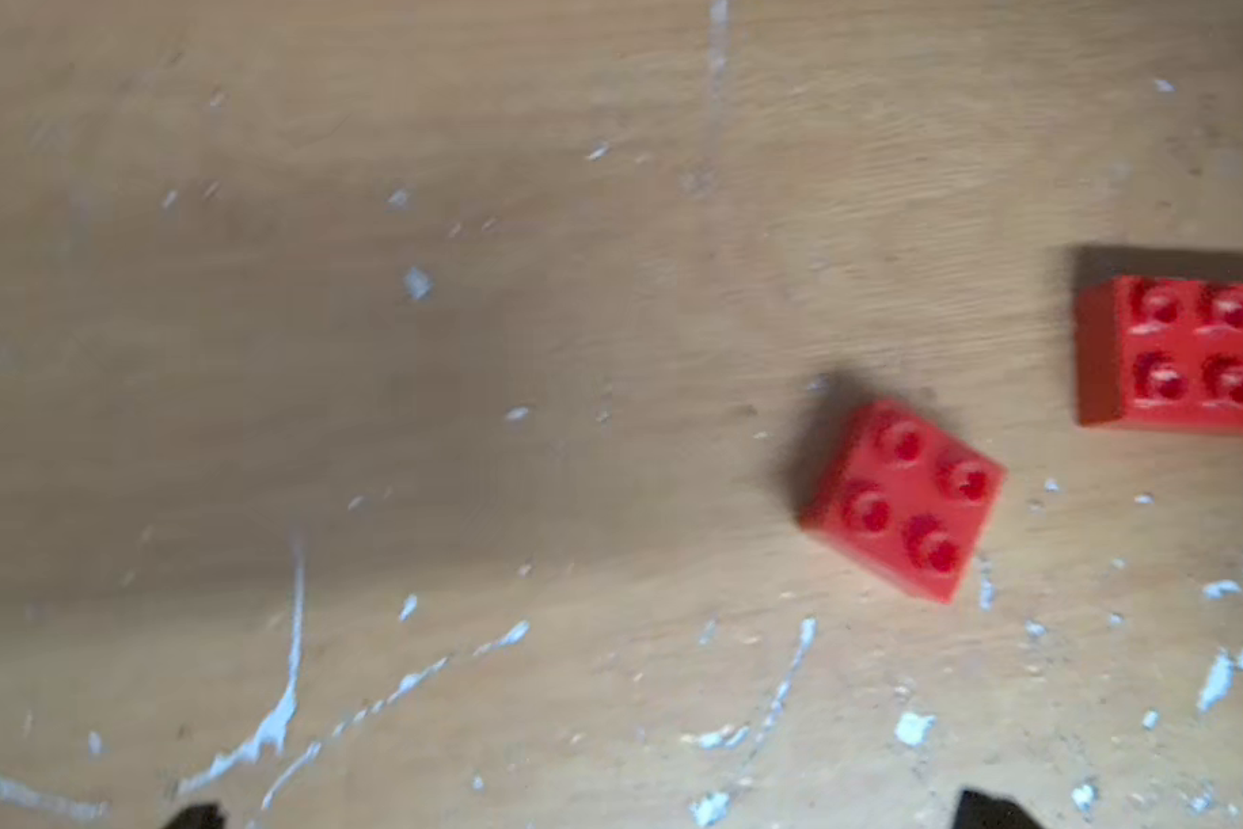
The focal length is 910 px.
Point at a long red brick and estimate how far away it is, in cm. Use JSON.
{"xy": [1236, 360], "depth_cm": 20.7}
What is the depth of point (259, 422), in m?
0.213
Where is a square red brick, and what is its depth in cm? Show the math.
Location: (907, 499)
Endpoints: (869, 568), (939, 428)
Apparent size = sqrt((939 - 869)**2 + (568 - 428)**2) = 157 px
True size ~ 3.3 cm
Distance = focal length * true size / apparent size = 910 * 3.3 / 157 = 19.1 cm
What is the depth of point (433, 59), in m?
0.230
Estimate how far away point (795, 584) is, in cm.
21.2
